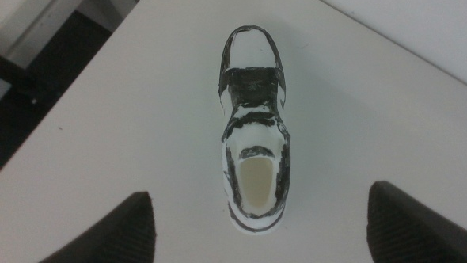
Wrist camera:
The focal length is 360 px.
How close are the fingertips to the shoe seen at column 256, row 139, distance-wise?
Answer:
0.115 meters in a straight line.
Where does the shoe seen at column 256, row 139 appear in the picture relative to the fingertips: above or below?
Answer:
The shoe seen at column 256, row 139 appears above the fingertips in the picture.
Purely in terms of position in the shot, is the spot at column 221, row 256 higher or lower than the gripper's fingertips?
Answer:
In the shot, the spot at column 221, row 256 appears lower than the gripper's fingertips.
